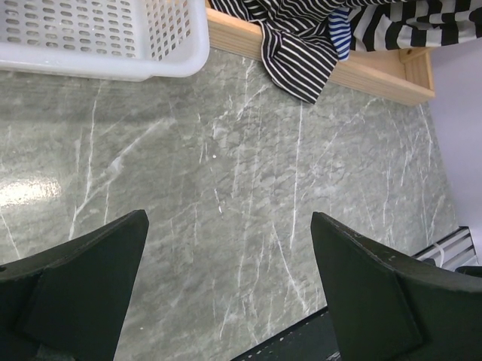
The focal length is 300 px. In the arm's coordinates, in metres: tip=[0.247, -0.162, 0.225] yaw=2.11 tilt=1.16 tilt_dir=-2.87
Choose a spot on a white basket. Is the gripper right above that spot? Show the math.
White basket: pixel (134, 40)
Spot straight below the gripper: (137, 230)
Error right in the picture: about -0.025 m
Error up in the picture: about 0.223 m
Picture right, in the arm's axes = (cos(yaw), sin(yaw)) = (cos(2.11), sin(2.11)) = (-0.513, 0.858)
Picture up, in the arm's axes = (-sin(yaw), cos(yaw)) = (-0.858, -0.513)
Move = error right * picture right + error up * picture up = -0.025 * (-0.513, 0.858) + 0.223 * (-0.858, -0.513) = (-0.179, -0.136) m
New position = tip + move = (0.247, -0.162) + (-0.179, -0.136) = (0.068, -0.298) m
Length of the move = sqrt((-0.179)^2 + (-0.136)^2) = 0.225 m
Lined up (within 0.02 m)? 0.225 >= 0.02, so no
